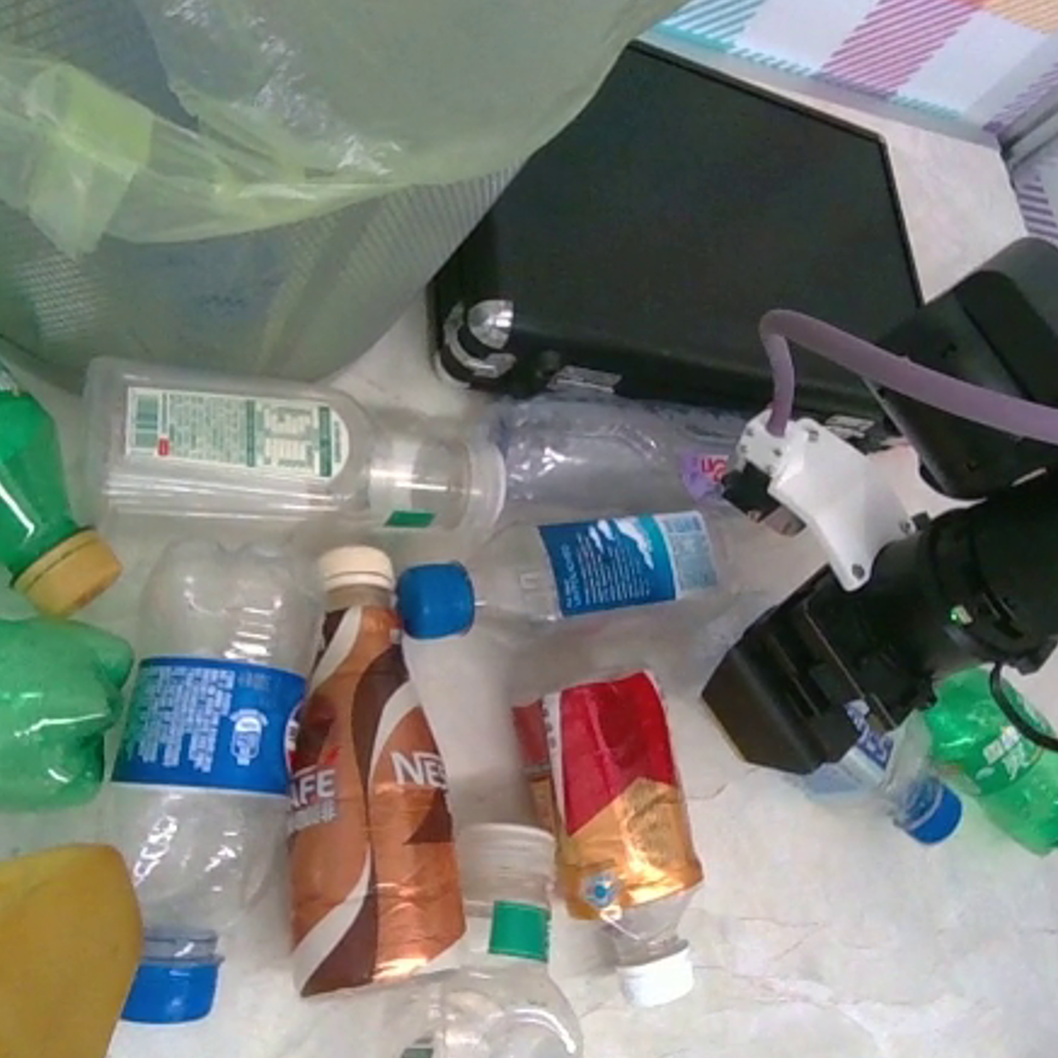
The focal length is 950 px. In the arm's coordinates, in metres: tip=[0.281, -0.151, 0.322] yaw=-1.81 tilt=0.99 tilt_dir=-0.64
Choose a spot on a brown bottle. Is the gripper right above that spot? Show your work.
Brown bottle: pixel (376, 865)
Spot straight below the gripper: (179, 944)
Offset right in the image: about 0.054 m
Offset up in the image: about 0.023 m
Image right, in the arm's axes = (cos(yaw), sin(yaw)) = (cos(-1.81), sin(-1.81)) = (-0.237, -0.972)
Image up, in the arm's axes = (-sin(yaw), cos(yaw)) = (0.972, -0.237)
Move = offset right * image right + offset up * image up = 0.054 * (-0.237, -0.972) + 0.023 * (0.972, -0.237) = (0.010, -0.058) m
Target = tip + move = (0.281, -0.151) + (0.010, -0.058) = (0.291, -0.209) m
Length of the move = sqrt(0.010^2 + (-0.058)^2) = 0.059 m
Lined up (within 0.02 m)? 0.059 >= 0.02, so no
